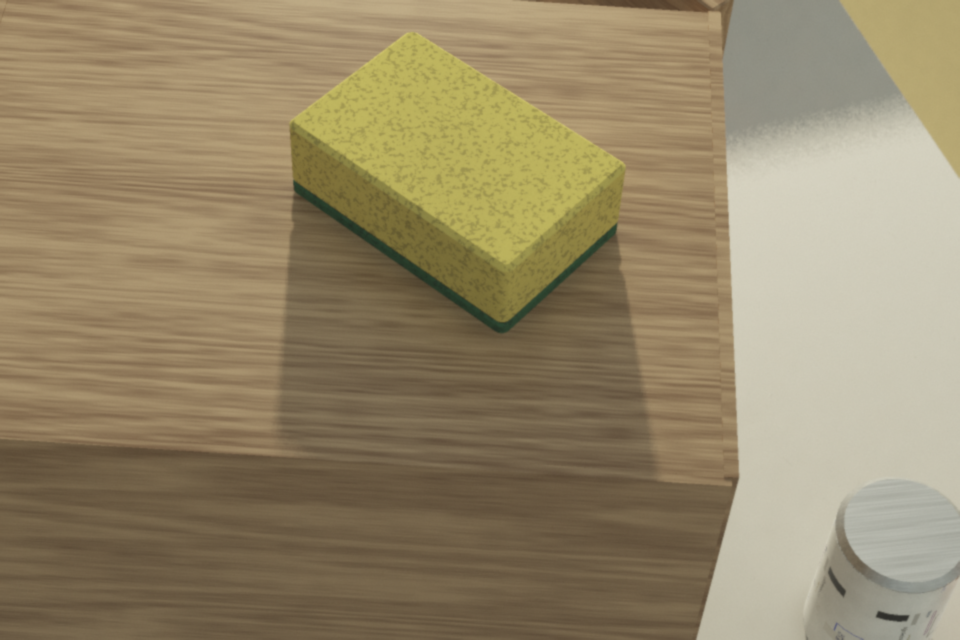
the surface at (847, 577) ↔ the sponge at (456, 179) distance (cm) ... 42
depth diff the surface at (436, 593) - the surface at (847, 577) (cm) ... -27
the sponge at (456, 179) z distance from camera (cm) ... 69
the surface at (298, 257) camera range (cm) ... 72
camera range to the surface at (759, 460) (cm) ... 116
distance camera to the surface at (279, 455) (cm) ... 66
